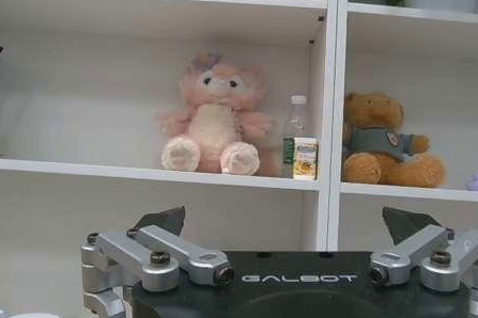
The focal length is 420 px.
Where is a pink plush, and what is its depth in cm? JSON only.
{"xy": [216, 132], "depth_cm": 85.3}
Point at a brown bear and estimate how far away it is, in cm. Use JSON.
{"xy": [374, 143], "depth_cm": 88.7}
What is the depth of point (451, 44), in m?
0.941
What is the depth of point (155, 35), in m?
1.002
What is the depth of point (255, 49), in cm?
103.1
